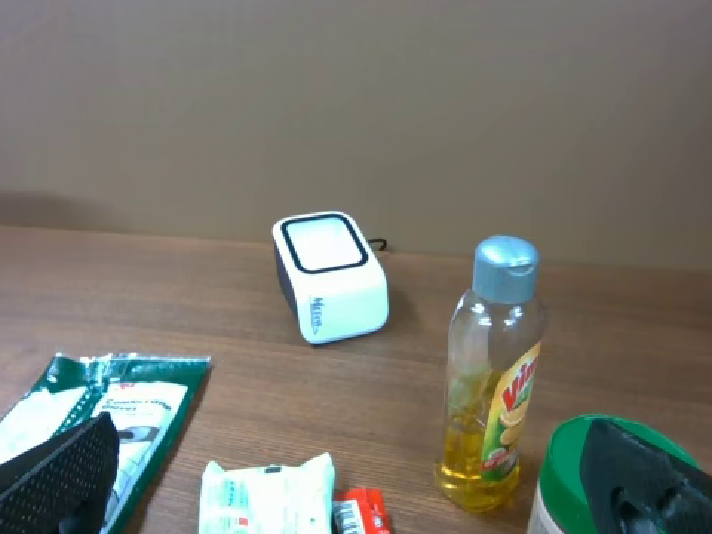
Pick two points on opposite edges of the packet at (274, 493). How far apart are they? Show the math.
Physical span ≈ 7.5 cm
Endpoints: (200, 493), (331, 493)
Span in pixels = 331 - 200 = 131 px
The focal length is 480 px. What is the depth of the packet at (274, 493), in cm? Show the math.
Distance from the camera = focal length * physical span / span in pixels = 480 * 7.5 / 131 = 27.5 cm
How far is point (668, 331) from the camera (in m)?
0.460
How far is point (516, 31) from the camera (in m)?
0.499
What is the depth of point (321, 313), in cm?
43.7
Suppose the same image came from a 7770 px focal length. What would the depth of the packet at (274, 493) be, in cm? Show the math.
Distance from the camera = focal length * physical span / span in pixels = 7770 * 7.5 / 131 = 444.8 cm
